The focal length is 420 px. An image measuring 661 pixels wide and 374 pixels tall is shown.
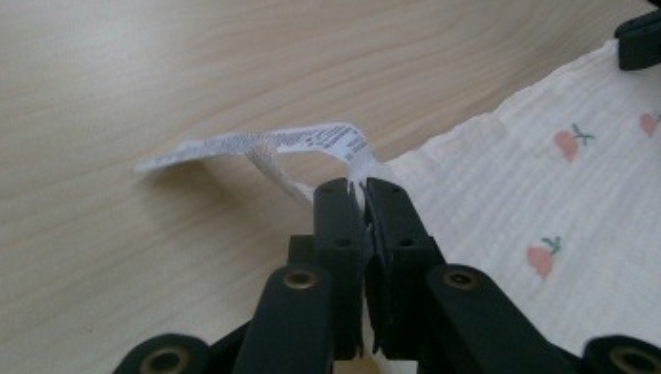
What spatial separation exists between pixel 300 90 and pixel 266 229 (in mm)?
86

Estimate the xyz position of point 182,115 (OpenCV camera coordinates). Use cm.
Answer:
(-6.6, -3.2, 18.4)

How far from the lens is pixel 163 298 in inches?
5.31

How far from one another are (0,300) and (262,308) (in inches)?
4.21

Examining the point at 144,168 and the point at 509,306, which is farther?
the point at 144,168

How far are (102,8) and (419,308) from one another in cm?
22.5

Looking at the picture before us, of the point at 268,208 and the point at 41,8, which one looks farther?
the point at 41,8

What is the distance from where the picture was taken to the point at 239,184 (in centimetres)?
17.0

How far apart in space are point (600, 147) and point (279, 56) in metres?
0.193

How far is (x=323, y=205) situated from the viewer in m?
0.095

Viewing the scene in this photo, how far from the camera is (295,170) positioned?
0.183 meters

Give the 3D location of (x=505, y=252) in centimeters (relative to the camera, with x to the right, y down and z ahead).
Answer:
(7.6, 2.9, 18.2)

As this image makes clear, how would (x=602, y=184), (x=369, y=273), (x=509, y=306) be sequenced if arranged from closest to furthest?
(x=509, y=306) → (x=369, y=273) → (x=602, y=184)

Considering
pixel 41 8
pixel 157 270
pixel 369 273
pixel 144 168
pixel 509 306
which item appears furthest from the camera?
pixel 41 8

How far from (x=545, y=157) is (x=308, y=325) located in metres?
0.208

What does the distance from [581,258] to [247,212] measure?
152 millimetres

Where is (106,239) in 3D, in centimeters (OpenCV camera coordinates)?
(-7.8, 1.8, 14.1)

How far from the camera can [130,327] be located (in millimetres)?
127

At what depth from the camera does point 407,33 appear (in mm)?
279

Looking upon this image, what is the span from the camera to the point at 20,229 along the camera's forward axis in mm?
135

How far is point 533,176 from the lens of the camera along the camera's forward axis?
0.215 m

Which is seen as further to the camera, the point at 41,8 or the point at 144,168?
the point at 41,8

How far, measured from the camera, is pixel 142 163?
0.163 m
